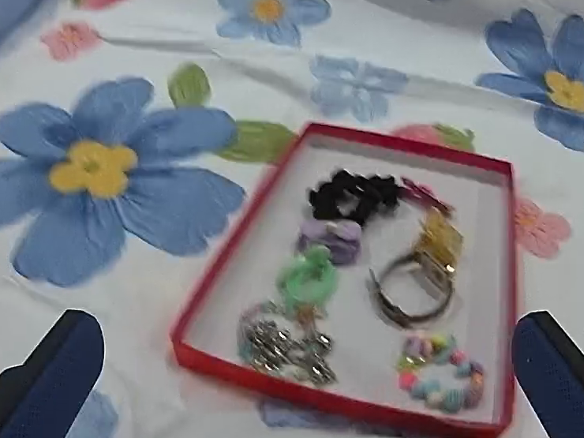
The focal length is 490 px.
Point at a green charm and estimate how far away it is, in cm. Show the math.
Position in the image: (306, 282)
Edge pixels: (280, 292), (336, 268)
Size in pixels = sqrt((336 - 280)**2 + (292 - 268)**2) = 61 px
Actual size ~ 4.6 cm
Distance = focal length * actual size / size in pixels = 490 * 4.6 / 61 = 37.0 cm
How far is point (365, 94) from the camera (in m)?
0.553
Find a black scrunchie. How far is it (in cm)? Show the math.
Position in the image: (350, 196)
Edge pixels: (309, 192), (397, 204)
Size in pixels = sqrt((397 - 309)**2 + (204 - 192)**2) = 89 px
Actual size ~ 7.7 cm
Distance = focal length * actual size / size in pixels = 490 * 7.7 / 89 = 42.4 cm
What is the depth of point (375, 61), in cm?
58.8
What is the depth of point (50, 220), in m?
0.363
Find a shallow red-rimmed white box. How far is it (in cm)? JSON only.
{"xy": [481, 313], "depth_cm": 33.5}
